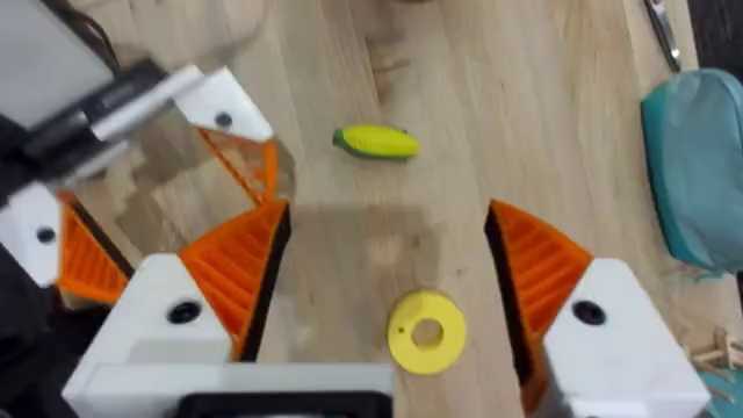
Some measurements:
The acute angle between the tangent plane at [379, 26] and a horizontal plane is 0 deg.
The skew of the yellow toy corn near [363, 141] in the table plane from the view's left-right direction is 3 deg.
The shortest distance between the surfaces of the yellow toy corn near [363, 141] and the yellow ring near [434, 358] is 5.8 inches.
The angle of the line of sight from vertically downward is 9 deg.
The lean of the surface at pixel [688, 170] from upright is 27 deg.
